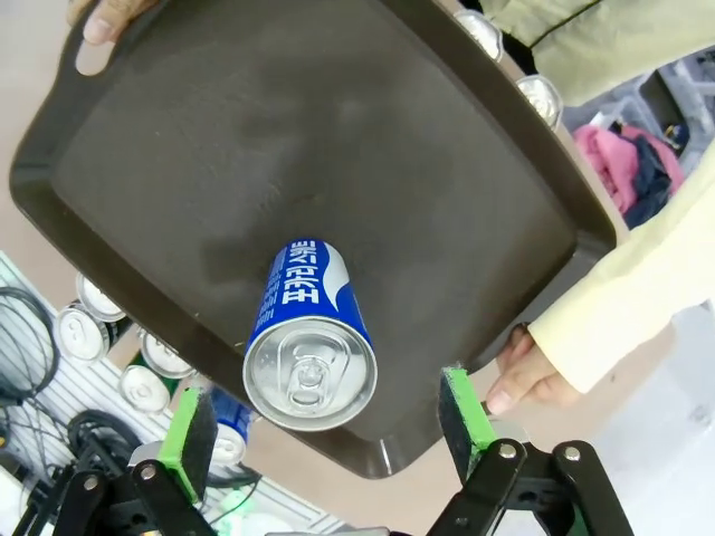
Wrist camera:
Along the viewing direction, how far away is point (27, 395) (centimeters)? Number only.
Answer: 58.8
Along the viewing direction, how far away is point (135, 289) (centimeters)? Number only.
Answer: 25.9
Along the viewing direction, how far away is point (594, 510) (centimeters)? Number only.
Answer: 7.0
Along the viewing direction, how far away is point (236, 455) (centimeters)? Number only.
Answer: 33.5
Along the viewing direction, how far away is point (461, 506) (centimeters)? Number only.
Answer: 7.7
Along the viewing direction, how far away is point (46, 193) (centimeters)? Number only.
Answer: 22.9
